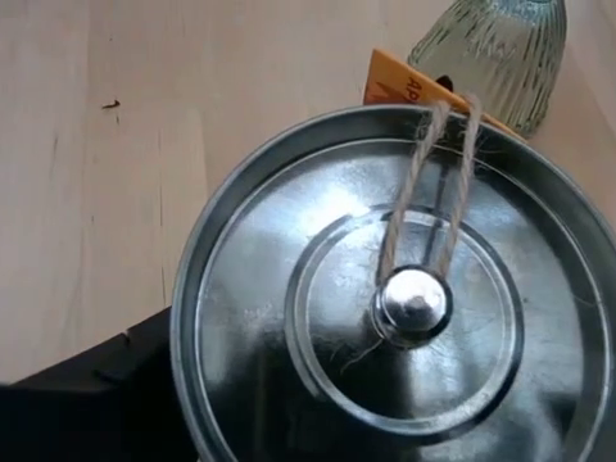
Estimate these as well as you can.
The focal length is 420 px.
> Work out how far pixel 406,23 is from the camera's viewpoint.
Its depth is about 20.5 centimeters.
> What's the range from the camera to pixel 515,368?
Depth: 7.1 centimeters.
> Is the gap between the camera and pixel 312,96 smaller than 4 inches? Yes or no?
No
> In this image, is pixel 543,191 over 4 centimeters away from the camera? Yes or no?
Yes
